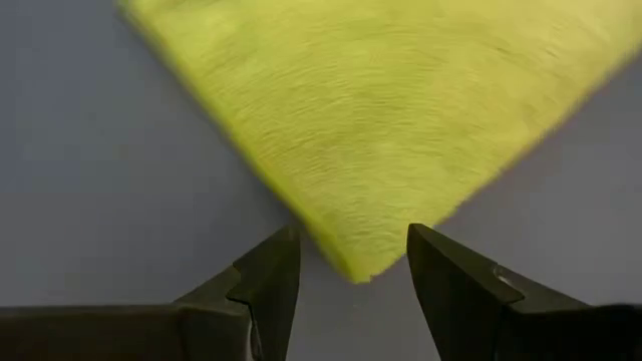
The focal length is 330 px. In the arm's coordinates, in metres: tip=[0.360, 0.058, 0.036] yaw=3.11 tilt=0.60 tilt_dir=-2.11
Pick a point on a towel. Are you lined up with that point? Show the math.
Towel: at (379, 99)
Where the gripper would land if it went straight down: (334, 239)
Offset right in the image ≈ 0.017 m
Offset up in the image ≈ 0.057 m
Image right, in the arm's axes = (cos(yaw), sin(yaw)) = (cos(3.11), sin(3.11)) = (-1.000, 0.032)
Image up, in the arm's axes = (-sin(yaw), cos(yaw)) = (-0.032, -1.000)
Move = offset right × image right + offset up × image up = 0.017 × (-1.000, 0.032) + 0.057 × (-0.032, -1.000) = (-0.019, -0.056) m
New position = tip + move = (0.360, 0.058) + (-0.019, -0.056) = (0.341, 0.002) m
Distance to move = √((-0.019)² + (-0.056)²) = 0.059 m
Lined up (within 0.02 m)? 0.059 ≥ 0.02, so no
